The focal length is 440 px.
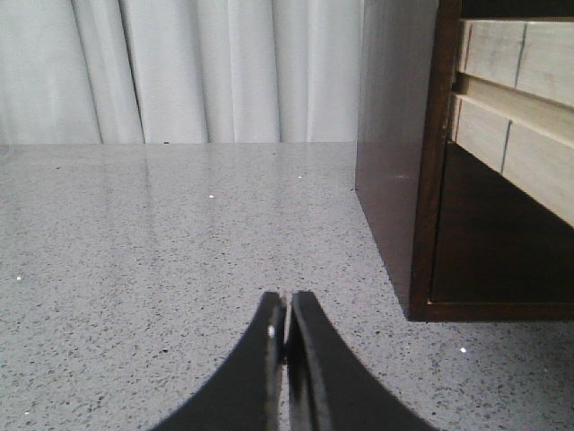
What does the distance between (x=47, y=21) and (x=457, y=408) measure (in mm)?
739

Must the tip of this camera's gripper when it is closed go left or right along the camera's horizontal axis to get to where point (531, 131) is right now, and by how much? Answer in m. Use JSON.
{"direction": "right", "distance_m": 0.091}

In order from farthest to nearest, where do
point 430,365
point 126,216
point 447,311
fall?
point 126,216 → point 447,311 → point 430,365

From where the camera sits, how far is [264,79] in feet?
2.36

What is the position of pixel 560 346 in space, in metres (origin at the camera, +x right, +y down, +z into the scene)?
(0.158, 0.086, 0.259)

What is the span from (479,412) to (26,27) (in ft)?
2.51

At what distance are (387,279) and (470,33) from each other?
181mm

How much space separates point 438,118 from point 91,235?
0.32 meters

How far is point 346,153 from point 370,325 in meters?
0.43

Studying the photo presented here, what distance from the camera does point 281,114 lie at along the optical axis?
2.475 ft

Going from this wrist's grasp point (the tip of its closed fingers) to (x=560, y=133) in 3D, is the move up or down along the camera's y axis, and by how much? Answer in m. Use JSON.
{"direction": "up", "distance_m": 0.055}

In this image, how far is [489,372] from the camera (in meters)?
0.24

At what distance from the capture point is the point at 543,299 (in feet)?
0.89

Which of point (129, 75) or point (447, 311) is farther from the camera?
point (129, 75)

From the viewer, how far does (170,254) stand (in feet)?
1.22

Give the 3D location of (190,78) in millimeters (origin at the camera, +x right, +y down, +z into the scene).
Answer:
(-156, -192, 715)

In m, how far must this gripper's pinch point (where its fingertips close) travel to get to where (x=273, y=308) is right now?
0.02

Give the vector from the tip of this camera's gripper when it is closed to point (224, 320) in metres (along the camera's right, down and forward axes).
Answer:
(-0.040, 0.046, 0.170)

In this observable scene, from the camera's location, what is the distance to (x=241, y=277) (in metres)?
0.34

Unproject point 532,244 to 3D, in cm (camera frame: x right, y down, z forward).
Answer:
(14.1, 2.7, 25.8)

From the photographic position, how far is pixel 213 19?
68.9 cm

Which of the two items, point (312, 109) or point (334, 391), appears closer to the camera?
point (334, 391)

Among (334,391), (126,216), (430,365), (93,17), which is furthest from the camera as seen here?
(93,17)

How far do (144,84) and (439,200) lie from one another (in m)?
0.59

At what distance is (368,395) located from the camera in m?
0.07

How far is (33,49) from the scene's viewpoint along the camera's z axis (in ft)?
2.27

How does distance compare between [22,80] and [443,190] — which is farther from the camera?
[22,80]
